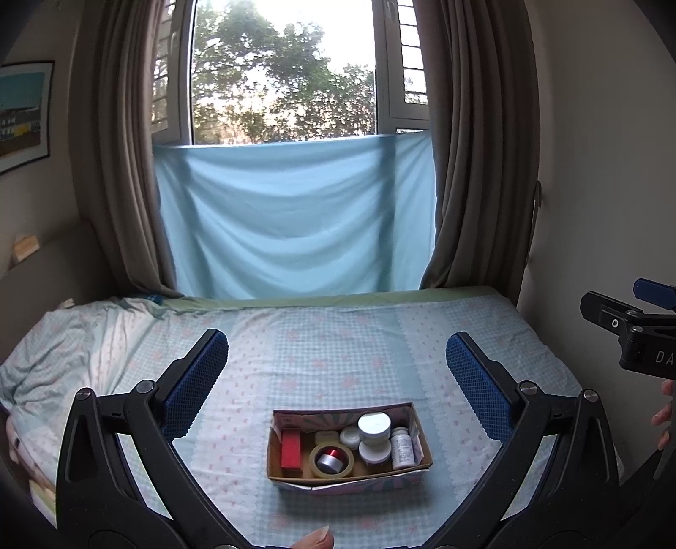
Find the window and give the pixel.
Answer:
(287, 72)

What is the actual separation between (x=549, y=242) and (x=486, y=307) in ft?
1.32

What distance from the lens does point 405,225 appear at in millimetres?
1162

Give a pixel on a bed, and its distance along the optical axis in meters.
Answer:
(330, 359), 0.749 meters

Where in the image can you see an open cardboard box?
[349, 476]

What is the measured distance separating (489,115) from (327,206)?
78.1cm

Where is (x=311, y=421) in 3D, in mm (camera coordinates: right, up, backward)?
(-60, -367, -505)

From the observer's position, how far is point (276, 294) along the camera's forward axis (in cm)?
127.6

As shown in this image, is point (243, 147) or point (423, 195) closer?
point (243, 147)

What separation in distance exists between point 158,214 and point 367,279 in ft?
3.45

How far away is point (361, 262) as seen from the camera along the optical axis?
1231mm

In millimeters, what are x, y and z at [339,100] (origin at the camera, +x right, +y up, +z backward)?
(7, 674, -960)

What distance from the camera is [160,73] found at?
761 mm

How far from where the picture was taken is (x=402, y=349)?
0.77m

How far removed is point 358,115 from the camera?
99.3 centimetres

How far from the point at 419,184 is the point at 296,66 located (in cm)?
75.7

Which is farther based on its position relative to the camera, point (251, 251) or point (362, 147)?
point (251, 251)

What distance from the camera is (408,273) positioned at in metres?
1.27

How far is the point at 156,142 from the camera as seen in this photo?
0.92 metres
